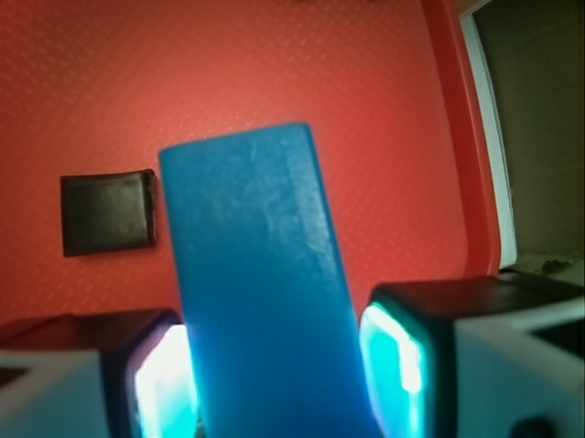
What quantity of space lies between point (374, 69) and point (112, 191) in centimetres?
18.8

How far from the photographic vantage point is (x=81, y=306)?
168 mm

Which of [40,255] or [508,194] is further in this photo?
[508,194]

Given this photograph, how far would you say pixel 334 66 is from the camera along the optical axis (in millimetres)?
205

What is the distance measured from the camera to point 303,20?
199mm

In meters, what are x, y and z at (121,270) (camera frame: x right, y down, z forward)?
(-0.102, 0.031, 0.173)

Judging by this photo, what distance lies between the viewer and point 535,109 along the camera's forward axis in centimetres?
22.2

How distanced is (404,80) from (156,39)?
0.170m

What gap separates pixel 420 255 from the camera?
225mm

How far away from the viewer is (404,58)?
0.219 m

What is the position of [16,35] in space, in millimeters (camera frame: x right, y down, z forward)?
(-166, -112, 153)

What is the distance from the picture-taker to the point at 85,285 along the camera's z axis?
0.168 metres

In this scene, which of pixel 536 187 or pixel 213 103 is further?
pixel 536 187

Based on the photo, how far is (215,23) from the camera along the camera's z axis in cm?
18.4

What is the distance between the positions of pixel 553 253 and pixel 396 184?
0.480 ft

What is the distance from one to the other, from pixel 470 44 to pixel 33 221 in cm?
34.2

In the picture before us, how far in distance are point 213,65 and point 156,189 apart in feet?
0.282

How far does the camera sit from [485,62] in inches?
9.72

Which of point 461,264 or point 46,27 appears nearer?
point 46,27

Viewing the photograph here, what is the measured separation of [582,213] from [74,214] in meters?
0.328

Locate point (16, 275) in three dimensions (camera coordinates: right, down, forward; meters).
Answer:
(-0.161, 0.033, 0.157)
